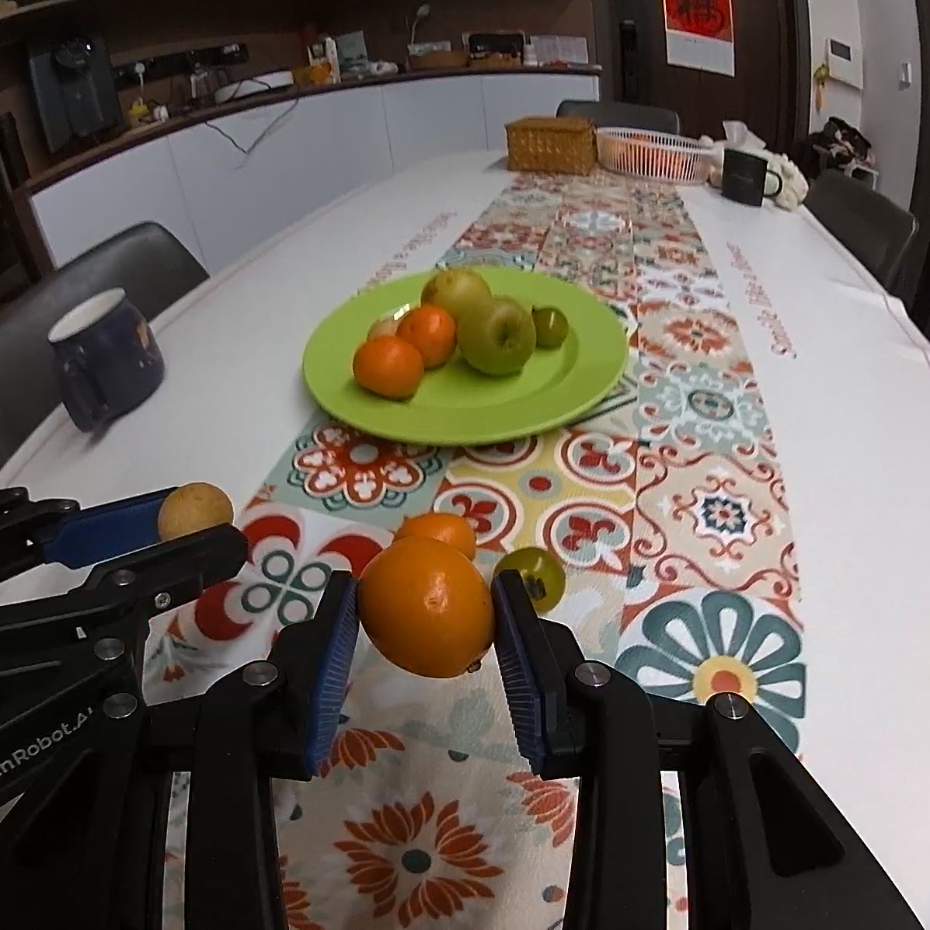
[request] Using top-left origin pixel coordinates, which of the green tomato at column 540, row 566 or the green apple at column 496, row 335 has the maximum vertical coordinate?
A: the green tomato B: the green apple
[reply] A
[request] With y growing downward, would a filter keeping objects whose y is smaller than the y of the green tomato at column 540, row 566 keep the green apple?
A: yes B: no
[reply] A
